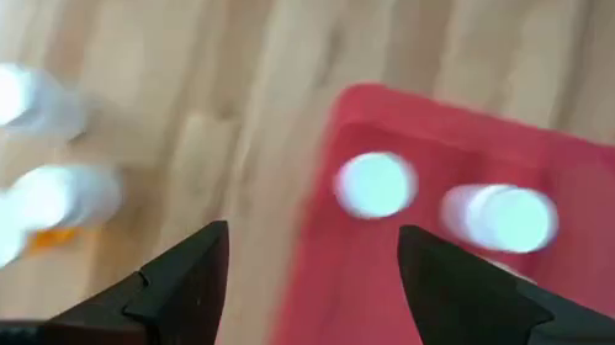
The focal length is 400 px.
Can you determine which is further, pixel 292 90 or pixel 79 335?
pixel 292 90

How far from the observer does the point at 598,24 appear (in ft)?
1.006

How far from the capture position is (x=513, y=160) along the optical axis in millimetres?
300

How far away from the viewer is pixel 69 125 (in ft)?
0.906

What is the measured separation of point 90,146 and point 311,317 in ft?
0.692

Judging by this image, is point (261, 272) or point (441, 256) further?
point (261, 272)

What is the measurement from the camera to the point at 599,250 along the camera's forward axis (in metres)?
0.262

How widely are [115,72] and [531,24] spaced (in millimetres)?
316

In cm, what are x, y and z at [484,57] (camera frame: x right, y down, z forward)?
(13.1, -8.6, 30.4)

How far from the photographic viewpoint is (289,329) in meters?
0.293

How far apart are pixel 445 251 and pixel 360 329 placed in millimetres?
227

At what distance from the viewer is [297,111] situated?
0.299 metres

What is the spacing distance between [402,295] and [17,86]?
288 millimetres

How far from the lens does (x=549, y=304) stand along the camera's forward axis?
6.7 centimetres

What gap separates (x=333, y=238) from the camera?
0.296 metres

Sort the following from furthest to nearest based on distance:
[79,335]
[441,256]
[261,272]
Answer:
[261,272], [441,256], [79,335]

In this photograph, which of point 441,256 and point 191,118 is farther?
point 191,118

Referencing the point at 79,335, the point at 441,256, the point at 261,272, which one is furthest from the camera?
the point at 261,272

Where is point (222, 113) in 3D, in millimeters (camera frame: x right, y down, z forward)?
(-64, -44, 298)

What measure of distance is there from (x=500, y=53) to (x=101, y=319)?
1.057ft

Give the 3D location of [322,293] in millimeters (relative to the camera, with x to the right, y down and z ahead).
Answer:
(11, 90, 295)

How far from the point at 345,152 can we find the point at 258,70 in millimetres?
90

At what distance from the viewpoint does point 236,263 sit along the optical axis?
0.294m
